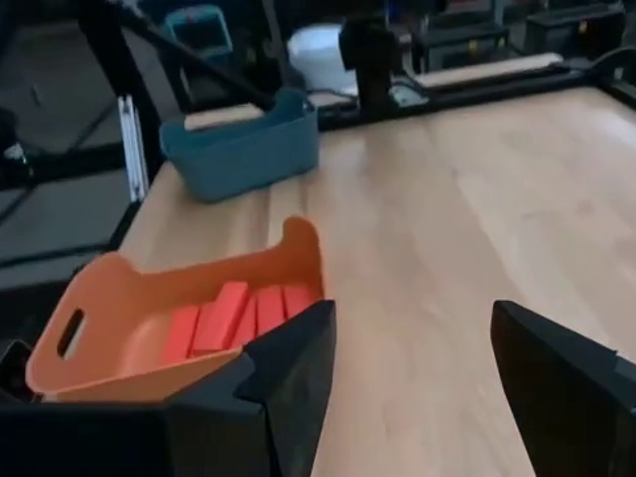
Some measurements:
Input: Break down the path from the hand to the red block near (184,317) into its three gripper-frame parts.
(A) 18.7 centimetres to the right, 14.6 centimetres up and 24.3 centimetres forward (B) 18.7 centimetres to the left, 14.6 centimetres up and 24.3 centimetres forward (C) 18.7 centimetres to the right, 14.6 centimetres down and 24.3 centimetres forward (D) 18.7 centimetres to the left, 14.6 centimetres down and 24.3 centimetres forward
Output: (D)
